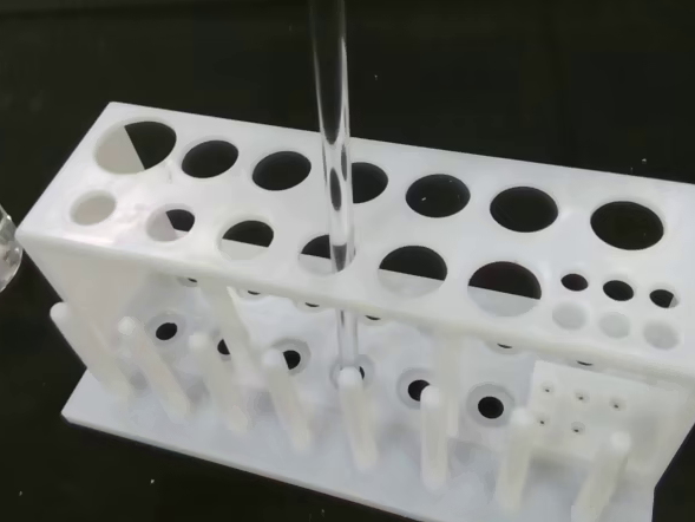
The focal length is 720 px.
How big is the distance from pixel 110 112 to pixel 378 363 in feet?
0.481

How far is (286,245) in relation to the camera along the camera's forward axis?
235 millimetres

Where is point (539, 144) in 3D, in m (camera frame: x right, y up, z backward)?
(0.099, 0.060, -0.371)

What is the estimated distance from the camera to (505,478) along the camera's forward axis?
0.802 feet

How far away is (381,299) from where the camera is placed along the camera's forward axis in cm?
21.6

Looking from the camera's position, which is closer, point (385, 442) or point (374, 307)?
point (374, 307)

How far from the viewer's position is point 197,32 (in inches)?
18.18

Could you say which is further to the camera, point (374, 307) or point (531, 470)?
point (531, 470)

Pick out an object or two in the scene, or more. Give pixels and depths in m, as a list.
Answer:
- rod [330,154]: 0.195 m

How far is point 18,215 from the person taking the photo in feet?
1.248

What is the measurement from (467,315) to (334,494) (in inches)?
4.04

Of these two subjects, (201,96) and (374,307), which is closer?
(374,307)

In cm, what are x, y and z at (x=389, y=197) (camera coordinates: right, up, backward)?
(1.4, 2.1, -24.3)

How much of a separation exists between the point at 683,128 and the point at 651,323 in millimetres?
203

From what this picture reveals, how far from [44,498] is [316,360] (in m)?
0.118

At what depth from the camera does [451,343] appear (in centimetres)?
22.0

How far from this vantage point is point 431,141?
15.02 inches

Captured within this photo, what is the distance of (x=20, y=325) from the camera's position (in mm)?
336
